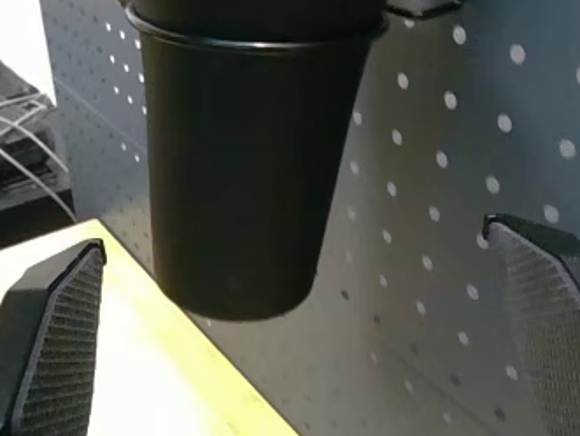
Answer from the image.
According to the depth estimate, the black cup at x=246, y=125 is 186 mm from the camera.
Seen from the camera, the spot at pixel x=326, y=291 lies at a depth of 339 mm.
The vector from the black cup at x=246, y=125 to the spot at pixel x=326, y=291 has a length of 167 mm.
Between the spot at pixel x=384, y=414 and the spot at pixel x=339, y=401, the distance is 36 mm.
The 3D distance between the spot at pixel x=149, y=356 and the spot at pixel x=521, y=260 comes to 385 mm.
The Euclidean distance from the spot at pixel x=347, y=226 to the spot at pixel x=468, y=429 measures 99 mm.
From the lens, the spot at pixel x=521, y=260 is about 118 mm away.
